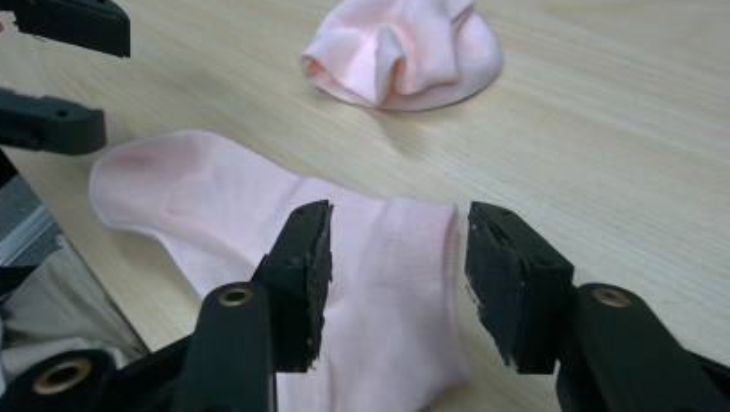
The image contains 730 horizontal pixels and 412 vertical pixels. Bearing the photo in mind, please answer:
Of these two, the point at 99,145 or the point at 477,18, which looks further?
the point at 477,18

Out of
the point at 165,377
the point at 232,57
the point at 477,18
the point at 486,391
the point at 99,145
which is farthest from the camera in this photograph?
the point at 232,57

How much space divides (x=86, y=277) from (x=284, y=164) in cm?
17.9

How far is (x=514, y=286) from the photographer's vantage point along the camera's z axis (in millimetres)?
74

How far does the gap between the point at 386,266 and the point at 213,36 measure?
0.687 feet

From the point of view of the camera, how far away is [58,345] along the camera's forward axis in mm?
224

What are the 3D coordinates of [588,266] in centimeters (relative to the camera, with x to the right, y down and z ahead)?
(7.9, 2.1, 13.6)

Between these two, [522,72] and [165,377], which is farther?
[522,72]

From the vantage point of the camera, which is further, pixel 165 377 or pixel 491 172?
pixel 491 172

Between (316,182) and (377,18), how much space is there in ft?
0.299

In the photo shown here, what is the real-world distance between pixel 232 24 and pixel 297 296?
248 mm

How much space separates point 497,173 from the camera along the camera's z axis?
0.528ft

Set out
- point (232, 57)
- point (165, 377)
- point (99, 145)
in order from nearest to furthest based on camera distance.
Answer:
point (165, 377), point (99, 145), point (232, 57)

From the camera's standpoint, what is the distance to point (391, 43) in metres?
0.178

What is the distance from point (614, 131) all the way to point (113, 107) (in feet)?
0.940

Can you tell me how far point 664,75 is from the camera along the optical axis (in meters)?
0.161

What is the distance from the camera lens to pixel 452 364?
13.3 cm

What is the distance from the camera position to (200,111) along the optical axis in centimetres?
22.9

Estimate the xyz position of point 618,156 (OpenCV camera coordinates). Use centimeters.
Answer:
(9.9, -2.0, 15.1)

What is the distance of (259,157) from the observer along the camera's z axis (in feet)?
0.641

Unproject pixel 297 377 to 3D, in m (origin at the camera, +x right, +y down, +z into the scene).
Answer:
(-0.025, 0.063, 0.141)

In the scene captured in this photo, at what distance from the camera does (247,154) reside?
19.7 cm

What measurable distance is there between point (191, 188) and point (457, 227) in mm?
131
